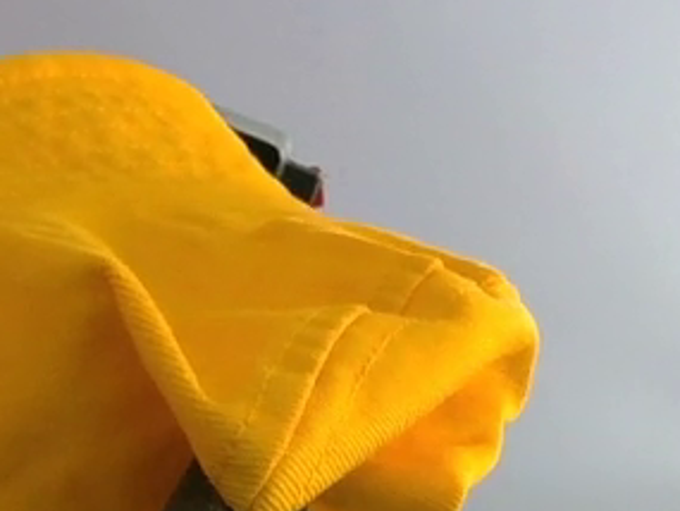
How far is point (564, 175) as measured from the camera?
0.830 metres

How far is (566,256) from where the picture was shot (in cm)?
85.8

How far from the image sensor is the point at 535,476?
3.064 ft

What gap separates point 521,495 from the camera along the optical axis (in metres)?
0.937

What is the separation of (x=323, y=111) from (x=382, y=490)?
0.623 m

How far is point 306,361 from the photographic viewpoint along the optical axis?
0.437 feet

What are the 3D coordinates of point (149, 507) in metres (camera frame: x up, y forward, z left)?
(-0.034, 0.136, 0.026)

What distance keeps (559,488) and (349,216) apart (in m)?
0.348

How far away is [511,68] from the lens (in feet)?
2.572

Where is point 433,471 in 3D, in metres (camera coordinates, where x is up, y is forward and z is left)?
(-0.032, 0.150, -0.013)

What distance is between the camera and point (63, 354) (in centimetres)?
14.4

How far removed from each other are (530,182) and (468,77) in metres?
0.102

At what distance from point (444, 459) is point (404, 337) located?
0.067ft

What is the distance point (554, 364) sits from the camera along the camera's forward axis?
0.894m

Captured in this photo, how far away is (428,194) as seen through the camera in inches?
31.50

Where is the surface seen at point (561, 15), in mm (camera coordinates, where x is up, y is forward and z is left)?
(172, 782, -158)
